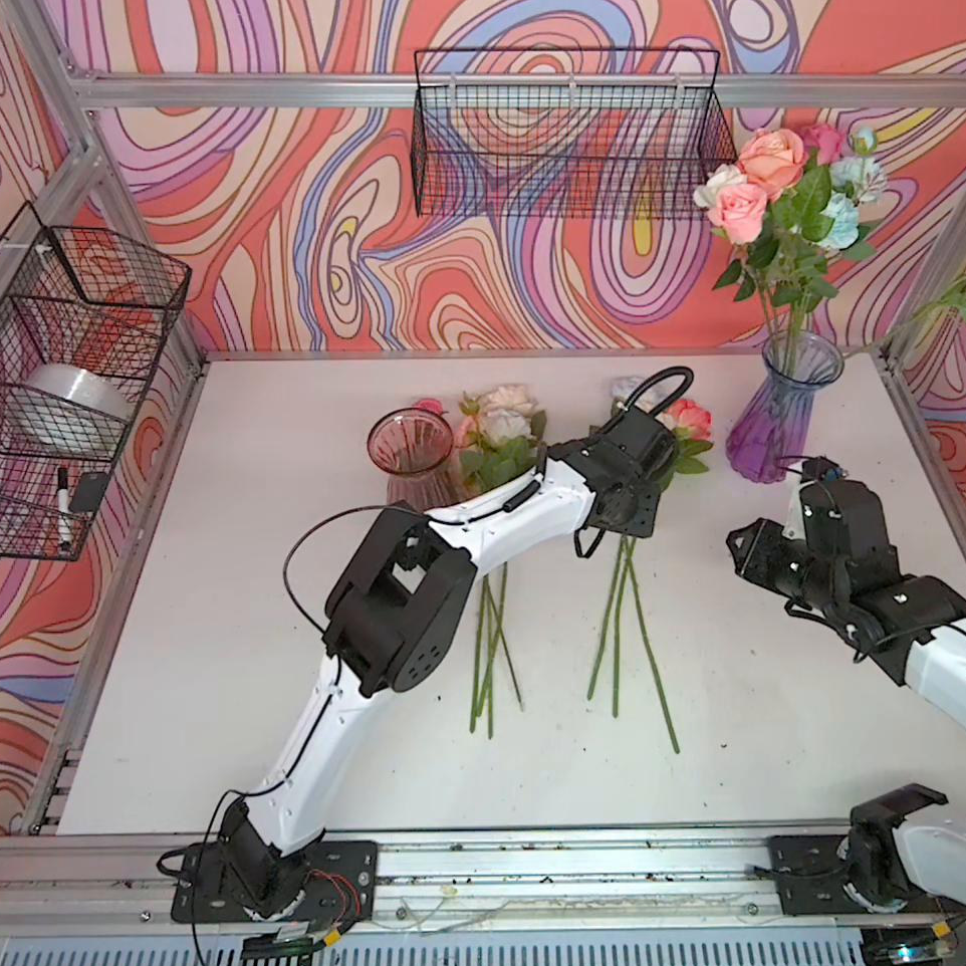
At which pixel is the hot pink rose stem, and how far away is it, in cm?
(826, 144), 88.1 cm
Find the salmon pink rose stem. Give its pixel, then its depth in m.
(772, 160), 0.779 m
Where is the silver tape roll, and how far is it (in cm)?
(62, 391), 75.1 cm
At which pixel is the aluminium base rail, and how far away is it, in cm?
(681, 910), 73.8 cm
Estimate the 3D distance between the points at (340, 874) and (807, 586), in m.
0.546
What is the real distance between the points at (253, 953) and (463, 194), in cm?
93.4
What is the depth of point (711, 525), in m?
1.019
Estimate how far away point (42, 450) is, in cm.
76.0
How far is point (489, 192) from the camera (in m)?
1.049
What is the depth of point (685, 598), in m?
0.955
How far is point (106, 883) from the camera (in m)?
0.759
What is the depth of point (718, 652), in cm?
91.3
